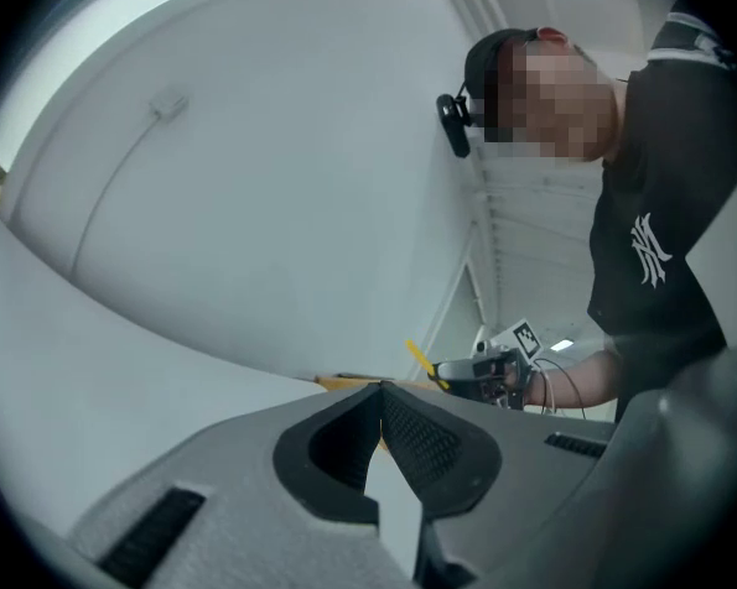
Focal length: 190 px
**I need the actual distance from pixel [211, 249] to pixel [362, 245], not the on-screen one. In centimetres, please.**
roughly 60.3 cm

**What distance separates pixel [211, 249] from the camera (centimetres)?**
Depth: 46.3 cm.

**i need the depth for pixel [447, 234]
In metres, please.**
About 1.500 m.

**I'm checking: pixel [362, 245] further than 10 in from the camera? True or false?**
true

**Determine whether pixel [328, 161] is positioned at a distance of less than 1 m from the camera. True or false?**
true

